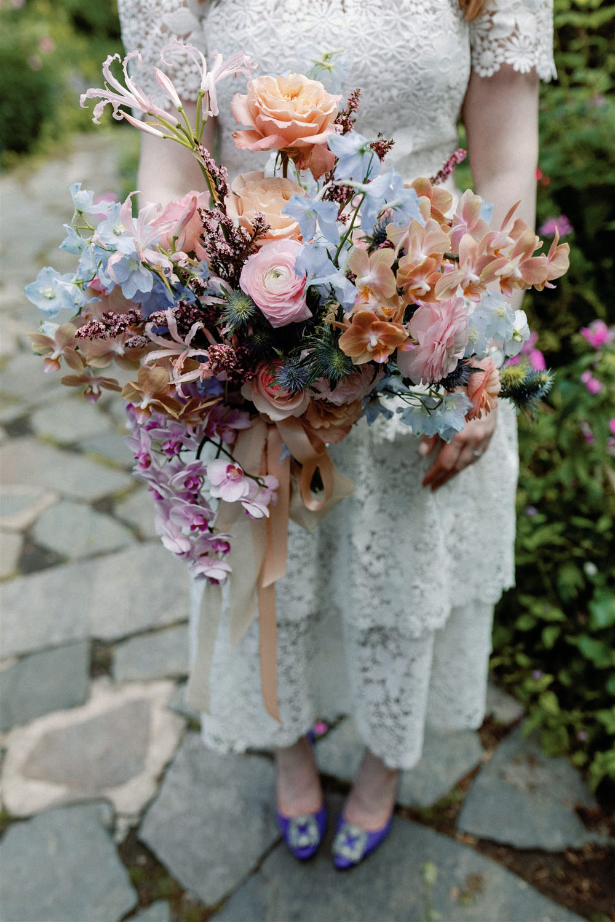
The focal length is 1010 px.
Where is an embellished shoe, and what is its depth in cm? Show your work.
Location: (356, 843)
Opposite edges: (333, 857), (392, 820)
Span in pixels = sqrt((392 - 333)**2 + (857 - 820)**2) = 70 px
Real span ~ 10.0 cm
Depth = focal length * real span / span in pixels = 1010 * 10.0 / 70 = 144.3 cm
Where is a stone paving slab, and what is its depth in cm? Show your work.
Location: (212, 818)
Opposite edges: (201, 901), (223, 755)
Span in pixels = sqrt((223 - 201)**2 + (901 - 755)**2) = 148 px
Real span ~ 22.6 cm
Depth = focal length * real span / span in pixels = 1010 * 22.6 / 148 = 154.2 cm
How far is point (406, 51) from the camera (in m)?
1.045
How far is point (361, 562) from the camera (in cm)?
124.0
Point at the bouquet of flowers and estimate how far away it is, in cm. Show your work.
Location: (284, 310)
Opposite edges: (49, 370), (556, 236)
Span in pixels = sqrt((556 - 49)**2 + (370 - 236)**2) = 524 px
Real span ~ 44.0 cm
Depth = focal length * real span / span in pixels = 1010 * 44.0 / 524 = 84.8 cm
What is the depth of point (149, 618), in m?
1.954
